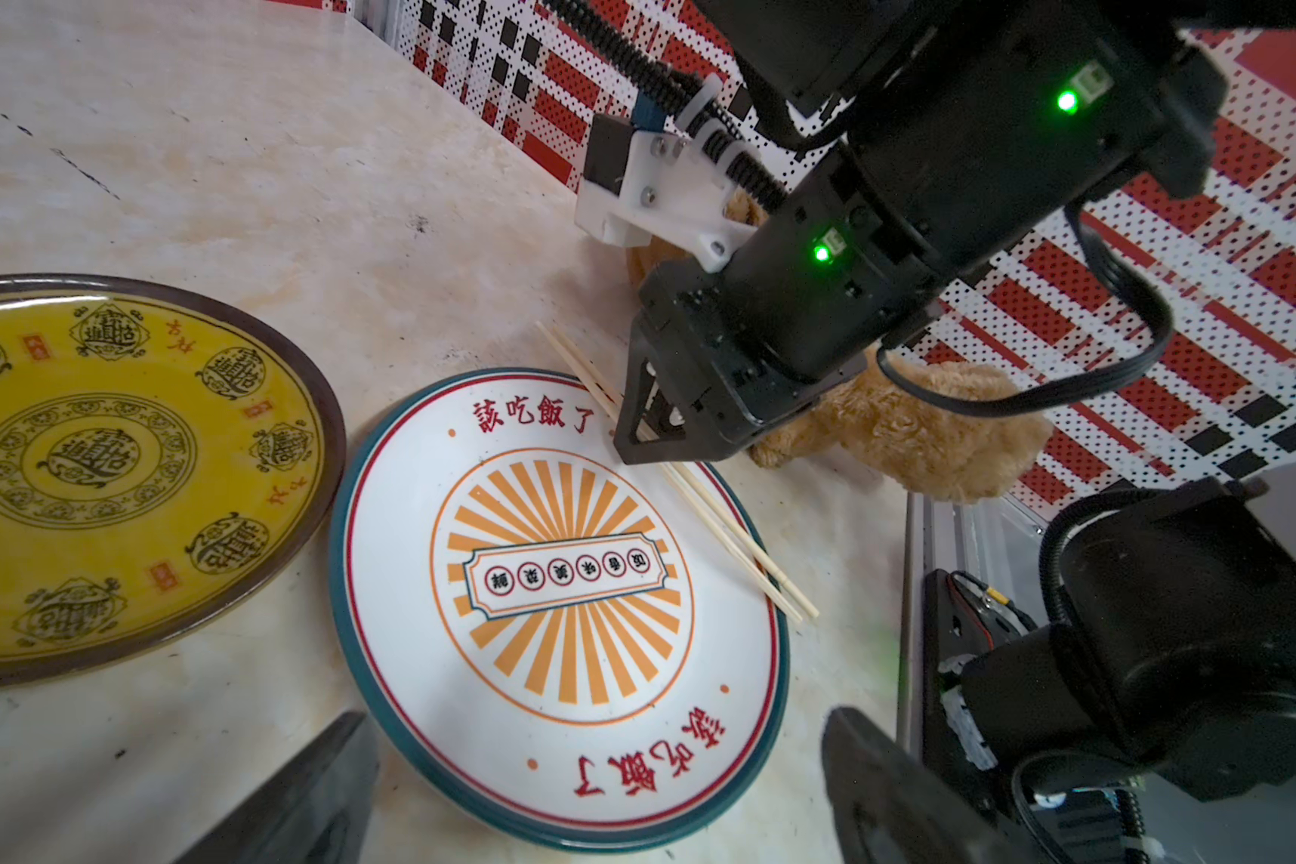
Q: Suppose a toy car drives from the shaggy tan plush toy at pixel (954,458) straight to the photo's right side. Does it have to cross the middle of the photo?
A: No
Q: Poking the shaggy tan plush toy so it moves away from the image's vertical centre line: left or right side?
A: Left
